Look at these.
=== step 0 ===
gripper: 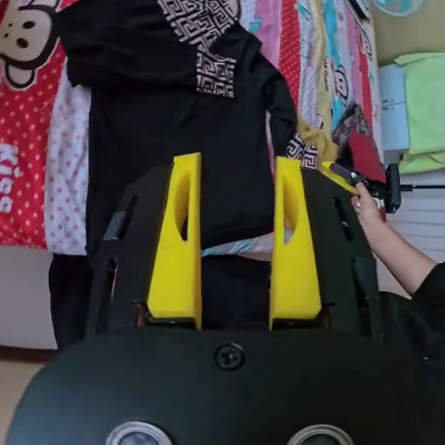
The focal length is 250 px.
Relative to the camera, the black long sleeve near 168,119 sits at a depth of 47.4cm.
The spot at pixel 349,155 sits 82.1cm from the camera.
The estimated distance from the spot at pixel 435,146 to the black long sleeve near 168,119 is 211.4cm.
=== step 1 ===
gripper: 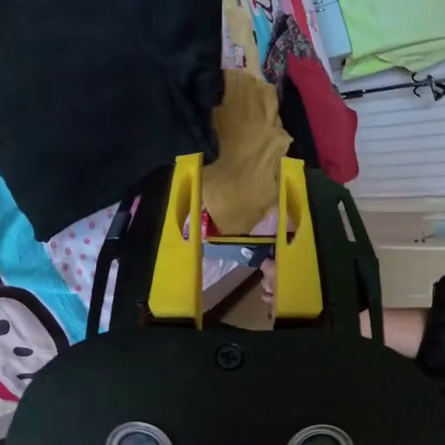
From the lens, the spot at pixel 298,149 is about 53.8cm away.
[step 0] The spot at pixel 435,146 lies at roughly 147.6cm from the camera.
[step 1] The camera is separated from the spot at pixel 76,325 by 27.2cm.
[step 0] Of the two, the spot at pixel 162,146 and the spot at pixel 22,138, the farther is the spot at pixel 162,146.
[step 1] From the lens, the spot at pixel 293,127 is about 53.0cm away.
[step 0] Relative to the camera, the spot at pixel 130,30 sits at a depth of 36.7cm.
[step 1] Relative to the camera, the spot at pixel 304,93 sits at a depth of 51.5cm.
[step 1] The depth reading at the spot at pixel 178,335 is 5.8cm.
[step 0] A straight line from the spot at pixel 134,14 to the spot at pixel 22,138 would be 32.5cm long.
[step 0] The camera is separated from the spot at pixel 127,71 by 37.9cm.
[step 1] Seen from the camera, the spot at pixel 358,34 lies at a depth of 122.9cm.
